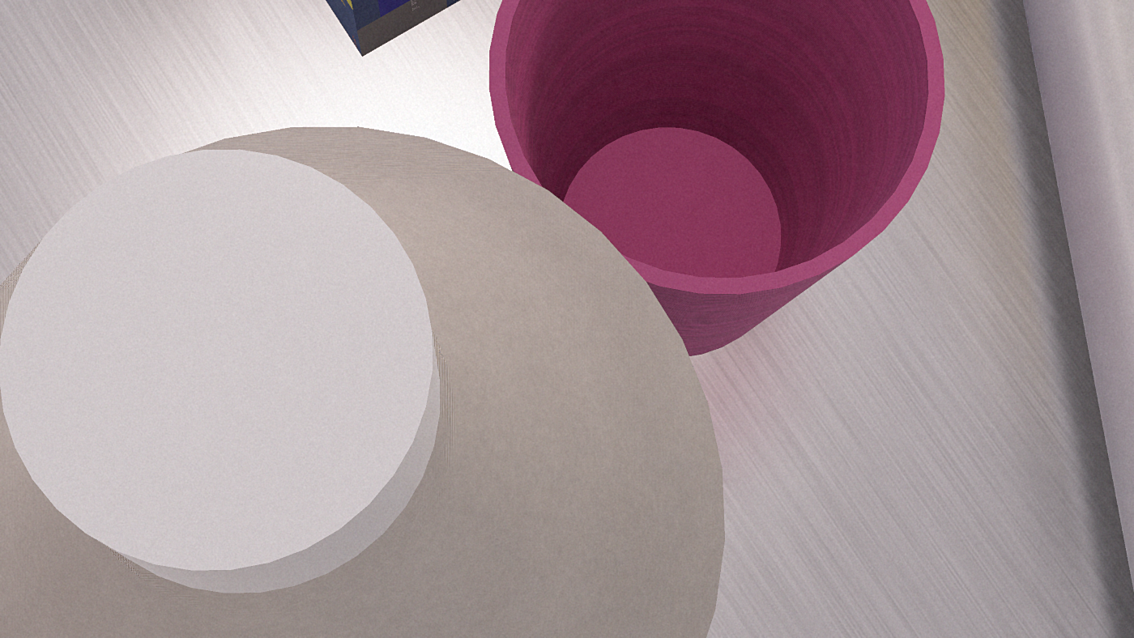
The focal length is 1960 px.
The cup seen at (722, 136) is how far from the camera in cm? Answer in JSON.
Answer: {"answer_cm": 46.2}
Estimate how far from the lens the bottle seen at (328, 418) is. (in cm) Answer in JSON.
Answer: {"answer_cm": 13.5}
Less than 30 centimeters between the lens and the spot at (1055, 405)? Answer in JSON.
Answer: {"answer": false}
